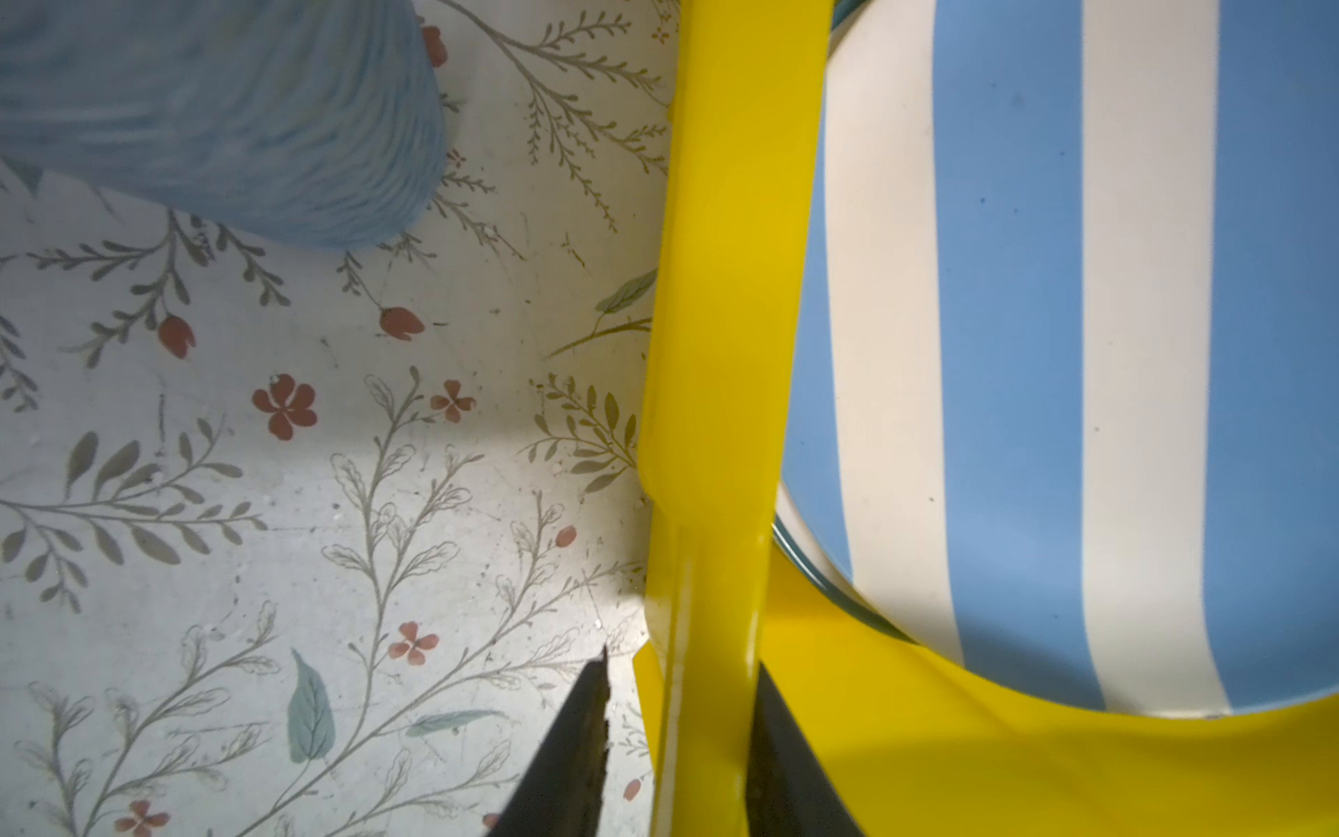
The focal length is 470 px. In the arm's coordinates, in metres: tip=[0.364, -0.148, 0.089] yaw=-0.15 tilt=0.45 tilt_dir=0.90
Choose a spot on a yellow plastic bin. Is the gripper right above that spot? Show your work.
Yellow plastic bin: at (946, 754)
Spot straight below the gripper: (666, 690)
Gap right in the image: about 0.072 m
Gap up in the image: about -0.030 m
Image right, in the arm's axes = (cos(yaw), sin(yaw)) = (cos(-0.15), sin(-0.15)) = (0.989, -0.149)
Image up, in the arm's axes = (-sin(yaw), cos(yaw)) = (0.149, 0.989)
Move = gap right * image right + gap up * image up = 0.072 * (0.989, -0.149) + (-0.030) * (0.149, 0.989) = (0.067, -0.040) m
Target = tip + move = (0.364, -0.148) + (0.067, -0.040) = (0.431, -0.188) m
Length of the move = sqrt(0.067^2 + (-0.040)^2) = 0.078 m
Lined up (within 0.02 m)? 0.078 >= 0.02, so no
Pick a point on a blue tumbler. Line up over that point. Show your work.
Blue tumbler: at (258, 114)
Spot straight below the gripper: (666, 690)
Gap right in the image: about -0.060 m
Gap up in the image: about 0.092 m
Image right, in the arm's axes = (cos(yaw), sin(yaw)) = (cos(-0.15), sin(-0.15)) = (0.989, -0.149)
Image up, in the arm's axes = (-sin(yaw), cos(yaw)) = (0.149, 0.989)
Move = gap right * image right + gap up * image up = -0.060 * (0.989, -0.149) + 0.092 * (0.149, 0.989) = (-0.046, 0.100) m
Target = tip + move = (0.364, -0.148) + (-0.046, 0.100) = (0.318, -0.048) m
Length of the move = sqrt((-0.046)^2 + 0.100^2) = 0.110 m
Lined up already (within 0.02 m)? 0.110 >= 0.02, so no
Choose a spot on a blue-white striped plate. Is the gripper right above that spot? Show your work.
Blue-white striped plate: at (1062, 469)
Spot straight below the gripper: (666, 690)
Gap right in the image: about 0.113 m
Gap up in the image: about 0.035 m
Image right, in the arm's axes = (cos(yaw), sin(yaw)) = (cos(-0.15), sin(-0.15)) = (0.989, -0.149)
Image up, in the arm's axes = (-sin(yaw), cos(yaw)) = (0.149, 0.989)
Move = gap right * image right + gap up * image up = 0.113 * (0.989, -0.149) + 0.035 * (0.149, 0.989) = (0.117, 0.018) m
Target = tip + move = (0.364, -0.148) + (0.117, 0.018) = (0.481, -0.130) m
Length of the move = sqrt(0.117^2 + 0.018^2) = 0.118 m
Lined up (within 0.02 m)? 0.118 >= 0.02, so no
